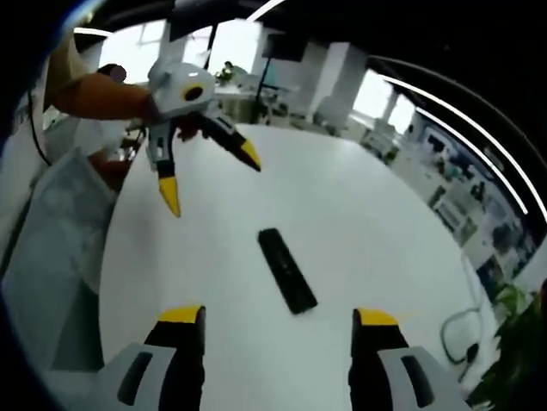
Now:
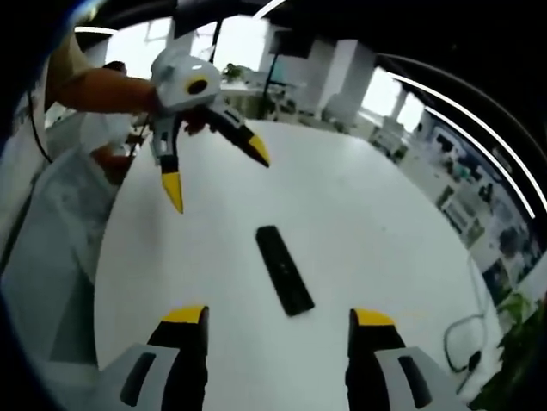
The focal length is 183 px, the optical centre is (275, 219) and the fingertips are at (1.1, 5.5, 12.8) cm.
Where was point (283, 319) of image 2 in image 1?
[287, 317]
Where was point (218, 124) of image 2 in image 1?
[210, 130]
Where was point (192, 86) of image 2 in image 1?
[188, 93]
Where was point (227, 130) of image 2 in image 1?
[219, 136]
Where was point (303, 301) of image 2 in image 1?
[306, 299]
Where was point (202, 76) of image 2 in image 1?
[198, 83]
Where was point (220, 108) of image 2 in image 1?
[213, 114]
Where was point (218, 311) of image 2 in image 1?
[215, 312]
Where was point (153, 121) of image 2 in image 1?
[148, 126]
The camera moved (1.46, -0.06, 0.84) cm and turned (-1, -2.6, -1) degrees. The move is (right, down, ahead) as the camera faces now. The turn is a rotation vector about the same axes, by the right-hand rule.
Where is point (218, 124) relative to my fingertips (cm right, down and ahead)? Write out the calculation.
Match in image 1: (210, 130)
Lens distortion: too large to triangulate
Depth ≈ 21.7 cm
Right of the camera ≈ -7.9 cm
Down from the camera ≈ -13.0 cm
From the fingertips = (right, down, depth) - fingertips = (-7.9, -13.0, 21.7) - (1.1, 5.5, 12.8) = (-9.0, -18.5, 8.9) cm
Between the fingers? no
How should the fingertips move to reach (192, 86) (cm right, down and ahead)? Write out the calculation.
Match in image 1: (188, 93)
Lens distortion: too large to triangulate
Depth ≈ 14.4 cm
Right of the camera ≈ -9.1 cm
Down from the camera ≈ -14.4 cm
From the fingertips = (right, down, depth) - fingertips = (-9.1, -14.4, 14.4) - (1.1, 5.5, 12.8) = (-10.2, -19.9, 1.6) cm
Between the fingers? no
